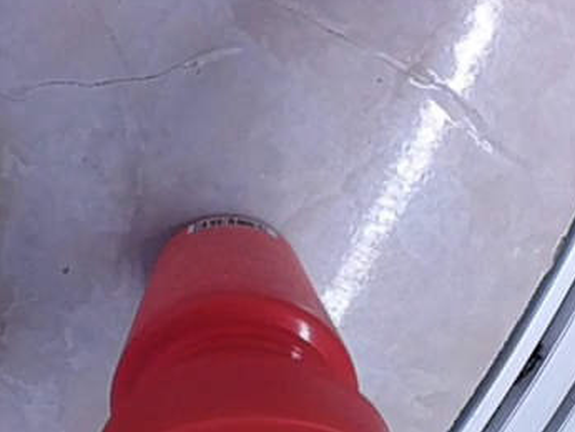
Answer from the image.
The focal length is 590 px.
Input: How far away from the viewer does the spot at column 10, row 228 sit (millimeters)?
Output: I'd say 187 mm.
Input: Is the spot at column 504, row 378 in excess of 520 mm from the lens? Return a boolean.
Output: False
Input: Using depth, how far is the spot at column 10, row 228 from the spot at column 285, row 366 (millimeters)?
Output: About 141 mm, straight-line.
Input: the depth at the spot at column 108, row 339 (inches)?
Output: Roughly 7.8 in from the viewpoint.
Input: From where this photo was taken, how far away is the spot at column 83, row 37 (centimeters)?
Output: I'd say 17.9 cm.
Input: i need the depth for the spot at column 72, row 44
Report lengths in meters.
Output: 0.179 m or so.
